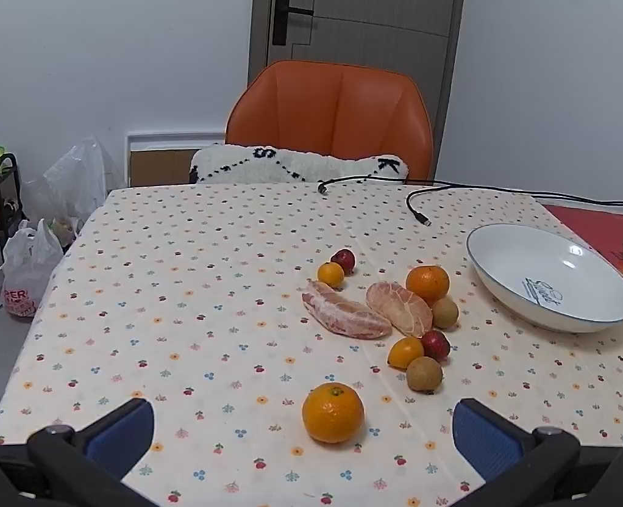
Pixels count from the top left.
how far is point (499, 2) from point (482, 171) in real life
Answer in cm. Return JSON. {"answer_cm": 69.9}
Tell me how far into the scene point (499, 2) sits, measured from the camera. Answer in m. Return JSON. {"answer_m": 1.463}
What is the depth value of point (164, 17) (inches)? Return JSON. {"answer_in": 60.4}
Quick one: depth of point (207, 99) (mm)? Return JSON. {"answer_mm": 1736}
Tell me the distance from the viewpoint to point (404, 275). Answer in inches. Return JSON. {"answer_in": 18.7}
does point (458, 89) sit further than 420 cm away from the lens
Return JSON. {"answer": false}
